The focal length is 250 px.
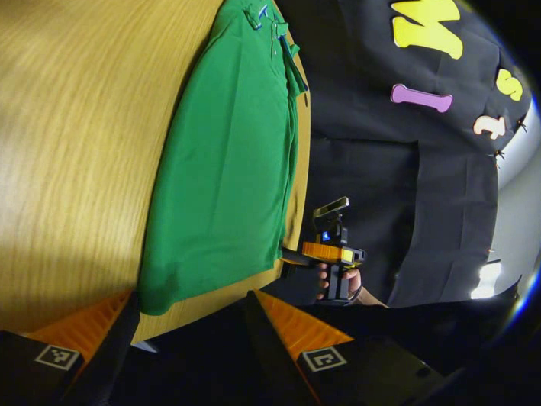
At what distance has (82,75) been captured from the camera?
0.068 meters

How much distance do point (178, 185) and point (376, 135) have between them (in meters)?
1.219

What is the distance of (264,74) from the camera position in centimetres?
28.2

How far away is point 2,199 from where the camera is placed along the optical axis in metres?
0.045

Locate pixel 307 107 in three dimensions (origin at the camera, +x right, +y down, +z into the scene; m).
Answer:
(0.147, -0.361, 0.780)

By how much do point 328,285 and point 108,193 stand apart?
0.536 metres

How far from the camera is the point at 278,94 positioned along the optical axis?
35.5cm

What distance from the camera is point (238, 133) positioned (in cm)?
22.2

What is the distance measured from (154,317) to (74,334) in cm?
8.4

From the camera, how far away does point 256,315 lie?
12.2cm

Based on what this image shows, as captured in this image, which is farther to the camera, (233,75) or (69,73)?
(233,75)

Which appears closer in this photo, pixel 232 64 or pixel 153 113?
pixel 153 113

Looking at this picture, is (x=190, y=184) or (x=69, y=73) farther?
(x=190, y=184)

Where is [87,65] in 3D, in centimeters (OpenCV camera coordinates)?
(-7.4, -7.1, 6.8)

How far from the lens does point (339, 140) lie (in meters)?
1.205

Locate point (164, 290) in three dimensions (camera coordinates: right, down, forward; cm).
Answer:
(-6.5, 6.6, 13.8)

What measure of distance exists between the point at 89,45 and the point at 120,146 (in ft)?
0.205

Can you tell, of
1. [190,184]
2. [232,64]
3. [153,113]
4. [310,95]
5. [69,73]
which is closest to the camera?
[69,73]

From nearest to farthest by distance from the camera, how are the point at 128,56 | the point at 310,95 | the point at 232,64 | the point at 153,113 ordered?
the point at 128,56
the point at 153,113
the point at 232,64
the point at 310,95

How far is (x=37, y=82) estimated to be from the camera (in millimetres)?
48

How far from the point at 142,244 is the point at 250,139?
175 mm

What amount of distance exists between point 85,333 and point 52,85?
11.9cm

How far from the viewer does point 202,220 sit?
0.179 m
